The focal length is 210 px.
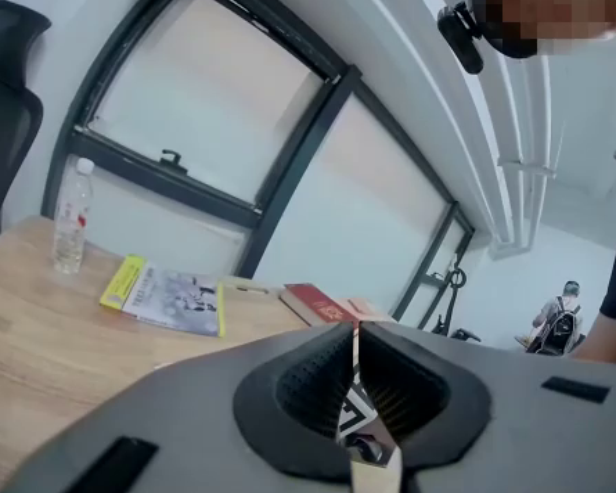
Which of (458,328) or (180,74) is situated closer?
(180,74)

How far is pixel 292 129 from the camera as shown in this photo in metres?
0.927

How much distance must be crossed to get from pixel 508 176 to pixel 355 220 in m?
1.389

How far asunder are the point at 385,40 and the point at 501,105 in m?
0.728

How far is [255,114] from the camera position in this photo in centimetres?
82.9

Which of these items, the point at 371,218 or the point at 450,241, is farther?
the point at 450,241

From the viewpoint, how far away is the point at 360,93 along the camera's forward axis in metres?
0.940

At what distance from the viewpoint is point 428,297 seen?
2.463 metres

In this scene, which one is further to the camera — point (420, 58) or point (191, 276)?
point (420, 58)

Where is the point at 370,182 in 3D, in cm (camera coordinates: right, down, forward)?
(39.9, -42.1, 127.2)

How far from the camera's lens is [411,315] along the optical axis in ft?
7.945

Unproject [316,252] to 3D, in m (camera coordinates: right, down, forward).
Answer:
(0.050, 0.040, 1.308)

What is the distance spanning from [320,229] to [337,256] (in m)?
0.264

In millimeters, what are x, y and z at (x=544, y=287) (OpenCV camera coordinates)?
(3495, 785, 1932)

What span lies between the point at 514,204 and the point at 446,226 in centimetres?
80.5

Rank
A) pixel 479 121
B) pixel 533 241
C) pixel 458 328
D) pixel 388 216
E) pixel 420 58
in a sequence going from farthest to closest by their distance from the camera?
pixel 458 328, pixel 533 241, pixel 388 216, pixel 479 121, pixel 420 58

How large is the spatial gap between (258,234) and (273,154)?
1.272 ft

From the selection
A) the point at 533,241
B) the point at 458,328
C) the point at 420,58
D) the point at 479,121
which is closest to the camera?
the point at 420,58

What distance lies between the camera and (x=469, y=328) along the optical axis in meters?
2.670

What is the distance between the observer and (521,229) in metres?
1.851

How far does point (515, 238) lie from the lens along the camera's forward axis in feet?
7.379

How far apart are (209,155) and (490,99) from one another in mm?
1425

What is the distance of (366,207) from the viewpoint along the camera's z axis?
134.4cm
